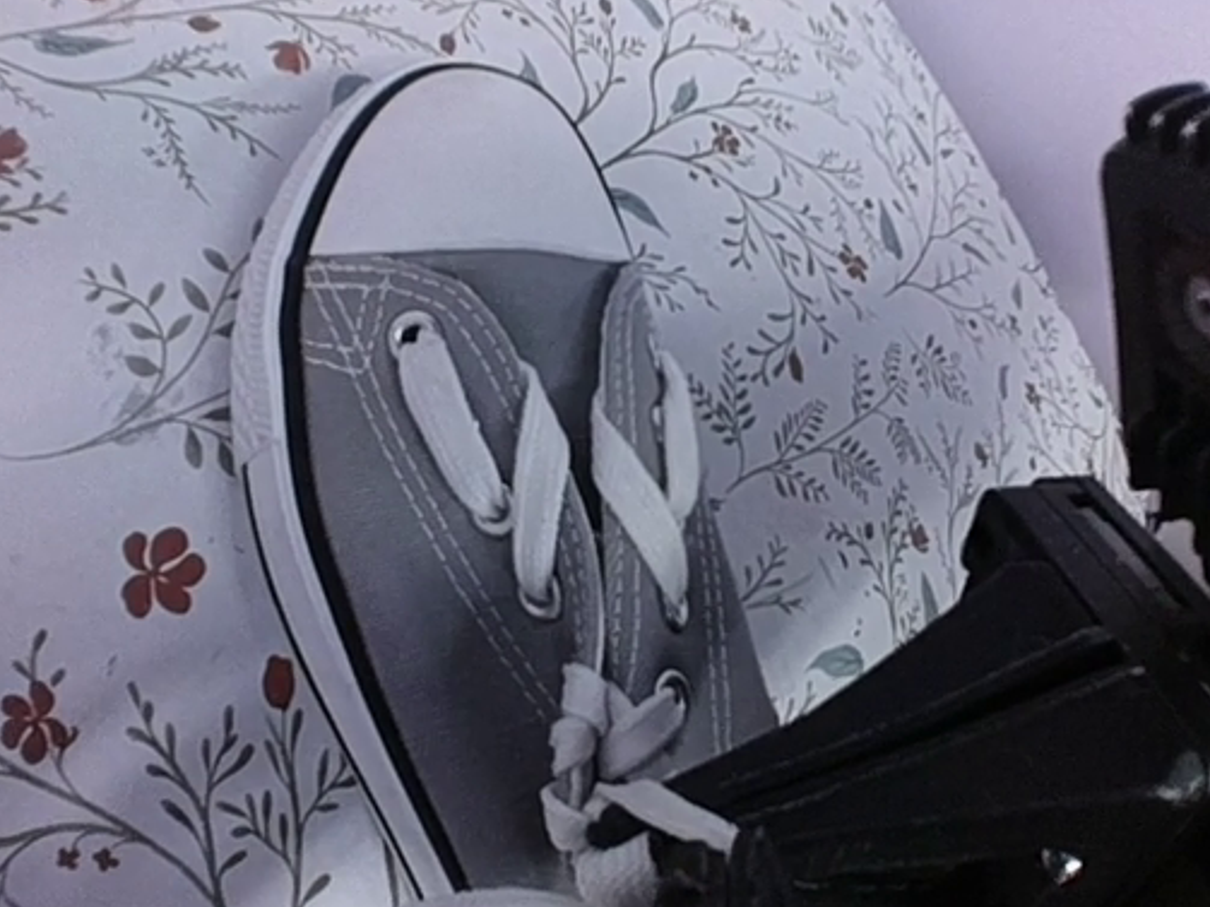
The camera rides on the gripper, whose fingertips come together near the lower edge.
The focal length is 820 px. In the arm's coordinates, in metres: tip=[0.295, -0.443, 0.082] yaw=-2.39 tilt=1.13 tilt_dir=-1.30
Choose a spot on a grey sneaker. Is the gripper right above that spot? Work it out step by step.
Grey sneaker: pixel (460, 405)
Where the gripper would land: (637, 868)
Offset right in the image ≈ -0.030 m
Offset up in the image ≈ 0.069 m
Image right, in the arm's axes = (cos(yaw), sin(yaw)) = (cos(-2.39), sin(-2.39)) = (-0.731, -0.683)
Image up, in the arm's axes = (-sin(yaw), cos(yaw)) = (0.683, -0.731)
Move = offset right × image right + offset up × image up = -0.030 × (-0.731, -0.683) + 0.069 × (0.683, -0.731) = (0.069, -0.030) m
New position = tip + move = (0.295, -0.443) + (0.069, -0.030) = (0.364, -0.473) m
Length of the move = √(0.069² + (-0.030)²) = 0.075 m
Lined up (within 0.02 m)? 0.075 ≥ 0.02, so no
